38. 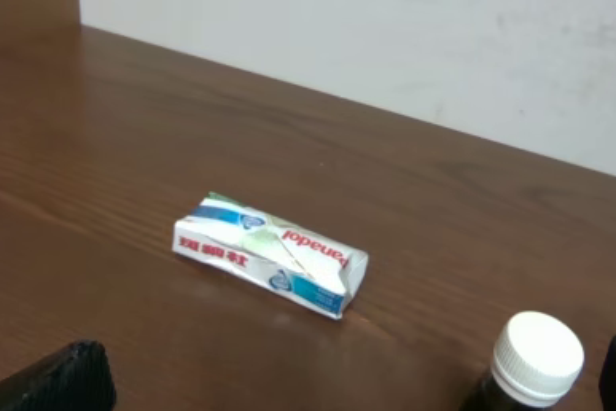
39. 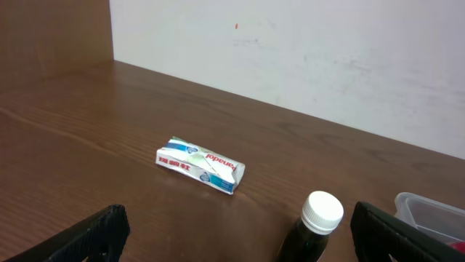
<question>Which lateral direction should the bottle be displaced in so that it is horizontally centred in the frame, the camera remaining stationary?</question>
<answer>Left</answer>
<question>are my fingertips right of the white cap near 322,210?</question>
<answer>No</answer>
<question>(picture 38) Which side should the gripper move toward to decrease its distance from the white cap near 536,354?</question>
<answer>Right</answer>
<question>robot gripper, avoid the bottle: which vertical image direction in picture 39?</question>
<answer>Up</answer>
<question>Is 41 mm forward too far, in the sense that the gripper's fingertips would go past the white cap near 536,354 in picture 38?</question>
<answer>No</answer>
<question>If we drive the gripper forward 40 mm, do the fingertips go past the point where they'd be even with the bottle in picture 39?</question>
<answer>No</answer>
